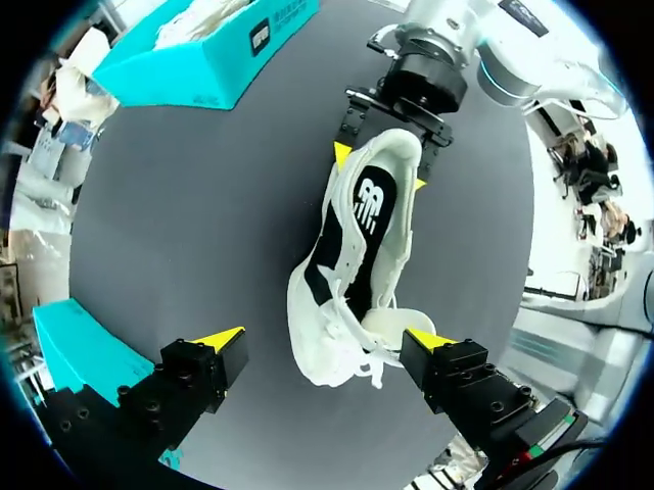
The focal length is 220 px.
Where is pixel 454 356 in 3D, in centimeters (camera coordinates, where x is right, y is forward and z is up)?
(4.7, 6.2, -3.9)

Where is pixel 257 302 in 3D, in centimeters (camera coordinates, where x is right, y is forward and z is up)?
(-8.8, 26.3, -6.7)

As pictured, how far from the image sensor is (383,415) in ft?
0.946

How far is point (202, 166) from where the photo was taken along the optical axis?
0.249m

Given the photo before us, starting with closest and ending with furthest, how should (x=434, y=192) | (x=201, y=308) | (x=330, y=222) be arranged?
1. (x=330, y=222)
2. (x=201, y=308)
3. (x=434, y=192)

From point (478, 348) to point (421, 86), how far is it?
0.634 ft

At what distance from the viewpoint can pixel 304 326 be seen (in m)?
0.223

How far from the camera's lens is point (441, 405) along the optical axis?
0.182 ft

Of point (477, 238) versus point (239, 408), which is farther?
point (477, 238)

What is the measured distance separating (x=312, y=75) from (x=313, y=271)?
0.309 m

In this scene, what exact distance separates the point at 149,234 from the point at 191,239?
8.0 centimetres

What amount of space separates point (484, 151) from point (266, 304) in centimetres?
47.8

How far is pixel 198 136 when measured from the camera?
246 millimetres

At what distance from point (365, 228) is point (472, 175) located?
0.254 m

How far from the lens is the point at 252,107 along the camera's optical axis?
0.256 metres

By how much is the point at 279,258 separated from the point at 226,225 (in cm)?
8.3

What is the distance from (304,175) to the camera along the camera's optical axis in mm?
268

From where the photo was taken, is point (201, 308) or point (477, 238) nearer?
point (201, 308)

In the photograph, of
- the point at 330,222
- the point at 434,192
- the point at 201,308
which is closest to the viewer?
the point at 330,222

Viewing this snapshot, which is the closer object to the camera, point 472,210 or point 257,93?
point 257,93

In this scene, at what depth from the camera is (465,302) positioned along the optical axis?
30.3cm

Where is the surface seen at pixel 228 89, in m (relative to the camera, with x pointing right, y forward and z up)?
(-0.133, 0.213, 0.221)

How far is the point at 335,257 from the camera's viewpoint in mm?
195
